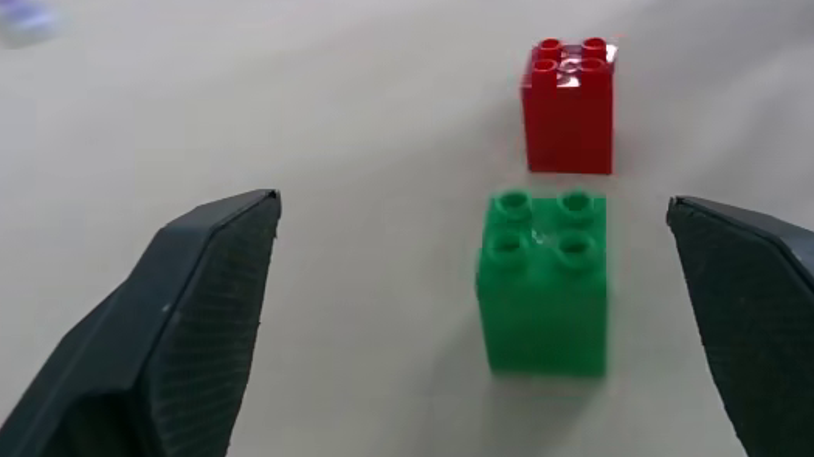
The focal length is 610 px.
> Printing this photo line by line beginning at the top, would the small red studded plastic brick at x=568, y=104 start printing earlier than the green cube at x=541, y=265?
yes
> Which of the small red studded plastic brick at x=568, y=104 or the green cube at x=541, y=265 would a ball rolled straight from the camera at constant speed hit first, if aimed at each in turn?
the green cube
> If the camera's view of one object were obstructed by the other after lining them up, which would be getting obstructed, the small red studded plastic brick at x=568, y=104 or the green cube at x=541, y=265?
the small red studded plastic brick
